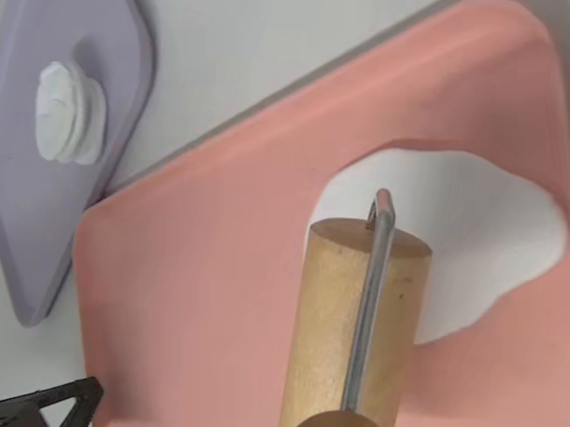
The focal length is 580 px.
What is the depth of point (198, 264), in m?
0.351
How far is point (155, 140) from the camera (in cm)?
38.2
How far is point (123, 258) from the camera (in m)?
0.412
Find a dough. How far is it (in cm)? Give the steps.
Location: (472, 239)
Edges: (380, 151), (506, 293)
Size in pixels = sqrt((506 - 380)^2 + (293 - 151)^2) = 190 px
Physical size ≈ 7.7 cm
Distance = focal length * physical size / size in pixels = 580 * 7.7 / 190 = 23.5 cm
